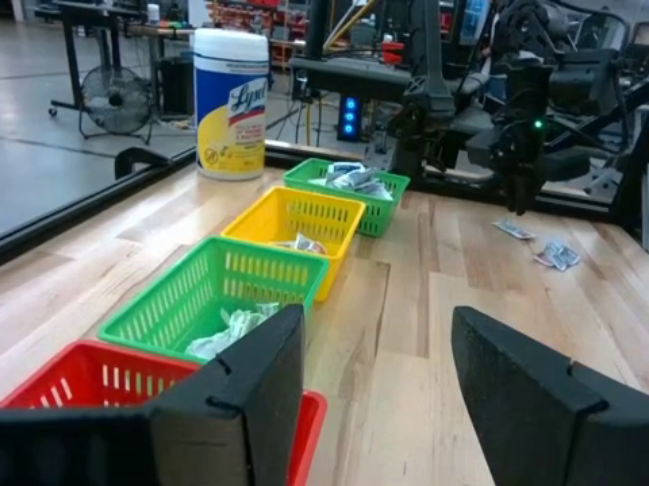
* **shallower of the surface at [181, 105] and the surface at [37, 200]:** The surface at [37, 200].
* **the surface at [538, 159] depth from viewpoint:** 47.0 cm.
* **d_depth(the surface at [26, 53], the surface at [529, 134]):** 410.6 cm.
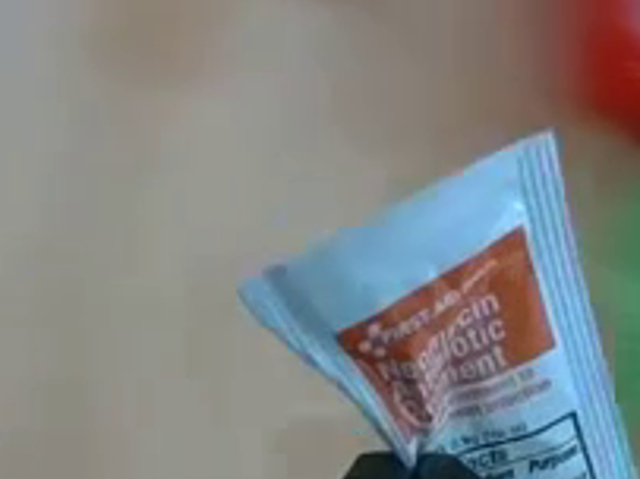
* **shallower of the surface at [99, 121] and the surface at [452, 319]:** The surface at [452, 319].
* **the surface at [546, 370] depth from viewpoint:** 11.5 cm.
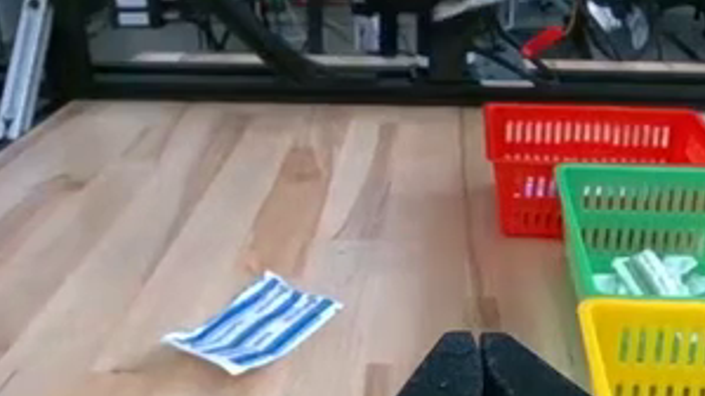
* **shallower of the surface at [166, 81] and the surface at [529, 335]:** The surface at [529, 335].
* **the surface at [418, 347] depth from viewpoint:** 37.6 cm.
